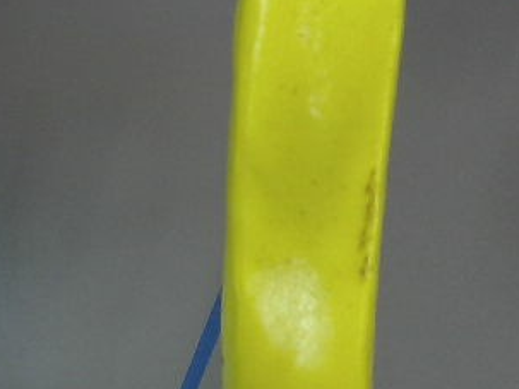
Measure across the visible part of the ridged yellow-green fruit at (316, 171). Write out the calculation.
Actual size ≈ 3.0 cm
Edge pixels: (230, 166), (385, 176)
Apparent size = √((385 − 230)² + (176 − 166)²) = 155 px
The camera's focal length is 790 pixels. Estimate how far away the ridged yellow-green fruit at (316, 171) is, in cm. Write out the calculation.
Depth = focal length × actual size ÷ apparent size = 790 × 3.0 ÷ 155 = 15.3 cm
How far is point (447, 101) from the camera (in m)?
0.378
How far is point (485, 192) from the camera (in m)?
0.370
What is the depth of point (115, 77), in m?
0.474
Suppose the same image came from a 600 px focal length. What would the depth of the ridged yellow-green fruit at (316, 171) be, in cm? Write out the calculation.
Depth = focal length × actual size ÷ apparent size = 600 × 3.0 ÷ 155 = 11.6 cm
